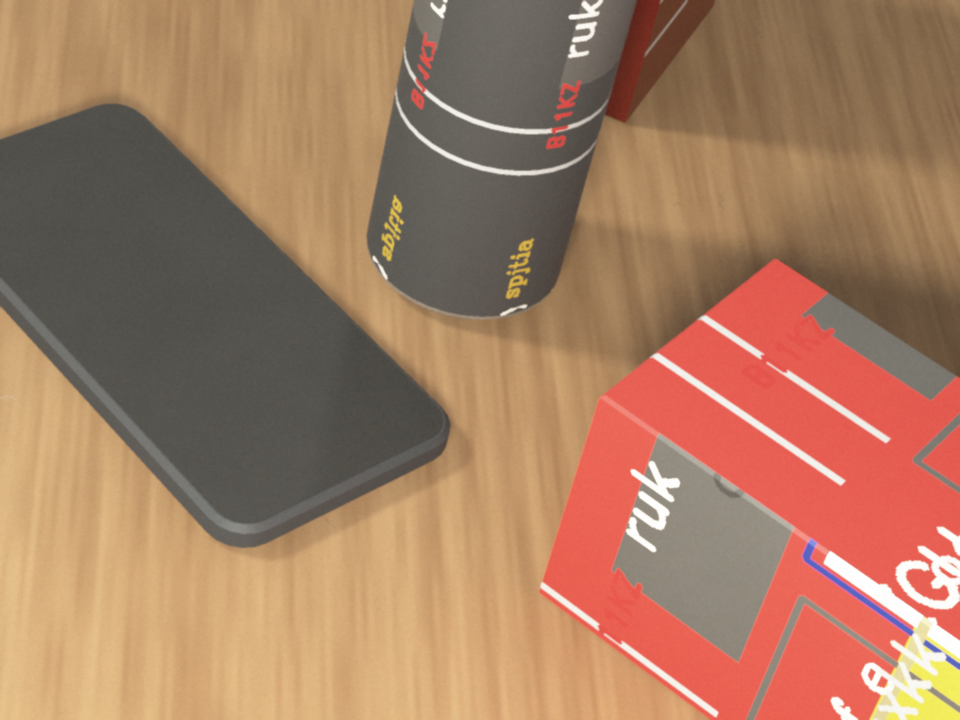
the phone @ x=198, y=331 camera distance ... 60.0 centimetres
closer: the spot at x=671, y=291 or the spot at x=894, y=14 ... the spot at x=671, y=291
point-to-point distance the phone @ x=198, y=331–the spot at x=671, y=291 ... 13.6 centimetres
depth of the spot at x=35, y=145 ... 63.9 centimetres
the spot at x=170, y=421 camera range ... 57.6 centimetres
the spot at x=33, y=117 z distance from camera ... 66.0 centimetres
less depth (the spot at x=82, y=346 vs the spot at x=617, y=90) ... the spot at x=82, y=346
